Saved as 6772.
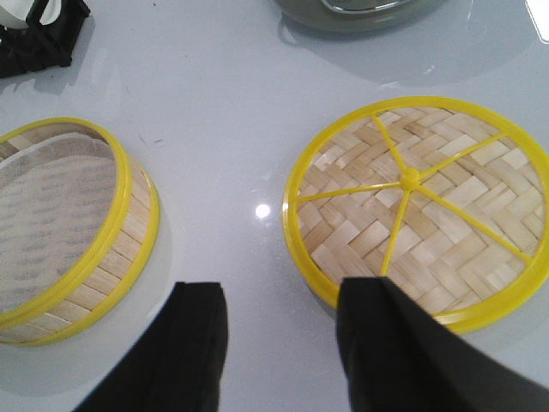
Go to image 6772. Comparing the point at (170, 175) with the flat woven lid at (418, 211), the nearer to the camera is the flat woven lid at (418, 211).
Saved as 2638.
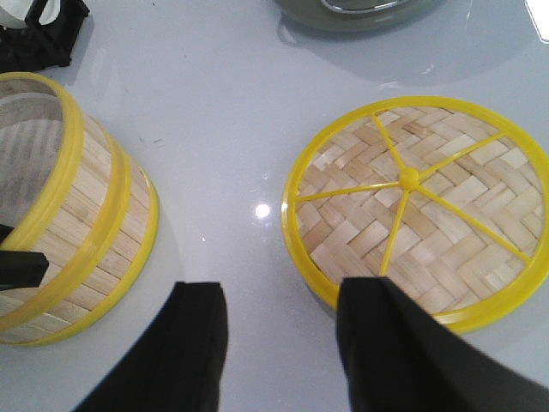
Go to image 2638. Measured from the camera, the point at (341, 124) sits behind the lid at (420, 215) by 3.3 in.
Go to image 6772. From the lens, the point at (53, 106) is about 22.3 in away.
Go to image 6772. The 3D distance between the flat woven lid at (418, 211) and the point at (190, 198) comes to 8.9 in.
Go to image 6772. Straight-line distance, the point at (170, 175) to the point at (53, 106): 9.2 in.
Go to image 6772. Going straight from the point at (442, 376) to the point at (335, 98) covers 16.1 in.
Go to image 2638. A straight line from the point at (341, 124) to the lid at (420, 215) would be 5.0 in long.
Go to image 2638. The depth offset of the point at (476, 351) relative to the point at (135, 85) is -18.6 in.
